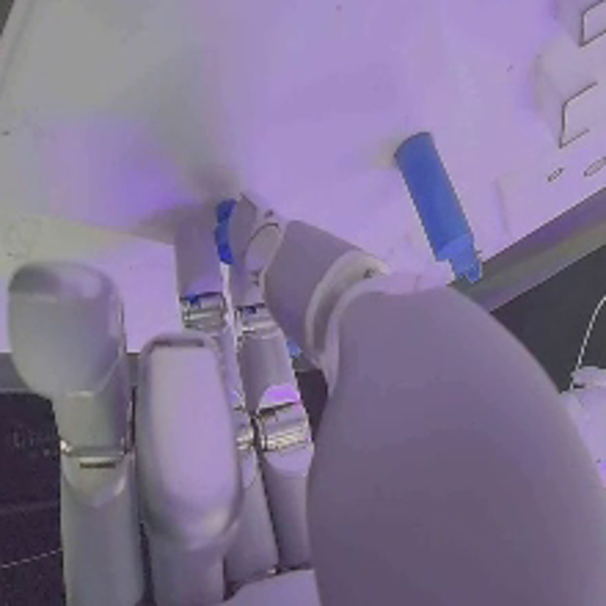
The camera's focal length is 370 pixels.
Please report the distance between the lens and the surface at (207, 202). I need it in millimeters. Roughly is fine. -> 143 millimeters
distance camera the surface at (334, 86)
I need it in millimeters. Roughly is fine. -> 118 millimeters
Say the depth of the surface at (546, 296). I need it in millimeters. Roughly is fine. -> 643 millimeters
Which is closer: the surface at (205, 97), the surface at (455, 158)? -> the surface at (205, 97)
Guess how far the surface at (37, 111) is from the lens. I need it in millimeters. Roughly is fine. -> 82 millimeters
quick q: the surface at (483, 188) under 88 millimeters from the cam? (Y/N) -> N
